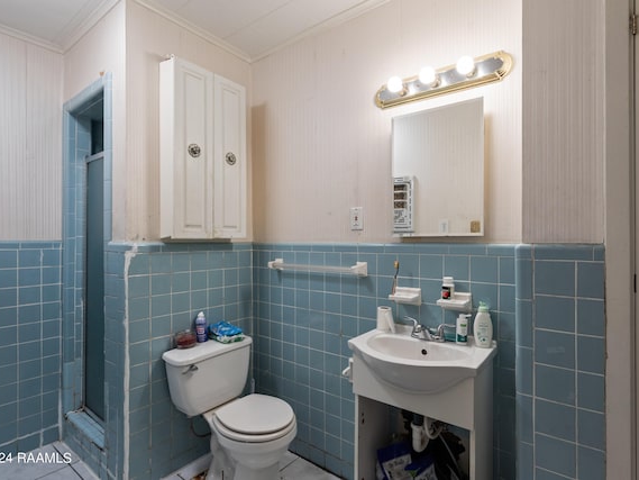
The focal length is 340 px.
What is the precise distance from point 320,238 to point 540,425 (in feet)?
4.21

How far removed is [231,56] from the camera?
217cm

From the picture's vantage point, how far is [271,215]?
7.18ft

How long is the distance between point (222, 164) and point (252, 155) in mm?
350

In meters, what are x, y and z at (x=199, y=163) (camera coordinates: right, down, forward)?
(-0.65, -0.41, 1.86)

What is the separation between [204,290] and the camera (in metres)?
2.00

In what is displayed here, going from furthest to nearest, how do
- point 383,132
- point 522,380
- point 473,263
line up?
point 383,132 → point 473,263 → point 522,380

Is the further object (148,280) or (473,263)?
(148,280)

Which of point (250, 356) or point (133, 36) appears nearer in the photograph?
point (133, 36)

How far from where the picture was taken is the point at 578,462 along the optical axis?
909 mm

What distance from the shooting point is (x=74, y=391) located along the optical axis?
219cm

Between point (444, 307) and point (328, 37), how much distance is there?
156cm

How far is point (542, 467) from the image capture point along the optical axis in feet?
3.15

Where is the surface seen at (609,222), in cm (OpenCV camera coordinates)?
(77, -5, 87)

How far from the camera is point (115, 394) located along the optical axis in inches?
68.6

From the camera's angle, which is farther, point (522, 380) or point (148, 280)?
point (148, 280)

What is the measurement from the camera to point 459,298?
4.65ft

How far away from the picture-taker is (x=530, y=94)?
988 millimetres

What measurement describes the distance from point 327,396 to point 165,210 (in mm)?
1319

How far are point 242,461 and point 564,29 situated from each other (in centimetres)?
200

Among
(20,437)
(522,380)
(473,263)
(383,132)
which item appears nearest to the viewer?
(522,380)

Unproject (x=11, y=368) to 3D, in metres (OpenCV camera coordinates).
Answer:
(-1.77, 0.74, 2.03)

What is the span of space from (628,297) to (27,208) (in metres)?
2.84
